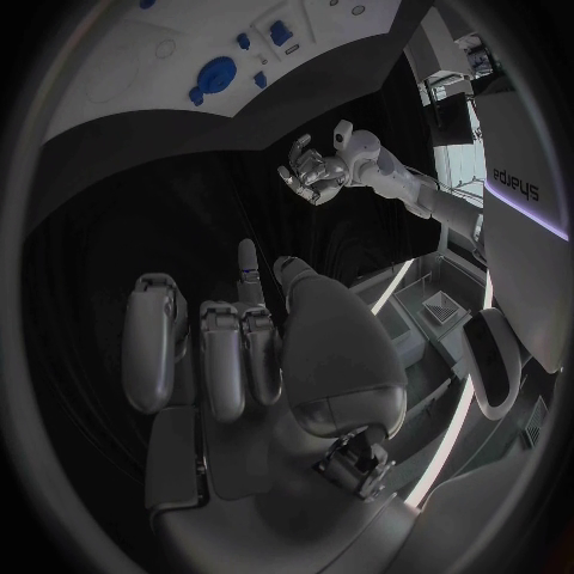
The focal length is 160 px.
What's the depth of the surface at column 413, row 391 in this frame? 5.1 ft
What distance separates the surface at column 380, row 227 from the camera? 3.8 ft
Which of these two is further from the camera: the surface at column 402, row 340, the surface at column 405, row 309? the surface at column 405, row 309
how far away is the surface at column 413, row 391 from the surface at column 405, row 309 3.6 ft
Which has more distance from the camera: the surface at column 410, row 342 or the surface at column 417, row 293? the surface at column 417, row 293
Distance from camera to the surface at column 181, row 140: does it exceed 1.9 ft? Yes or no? no
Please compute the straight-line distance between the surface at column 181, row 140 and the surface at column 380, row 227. 4.5 ft
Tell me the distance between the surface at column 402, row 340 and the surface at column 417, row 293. 3.8 ft
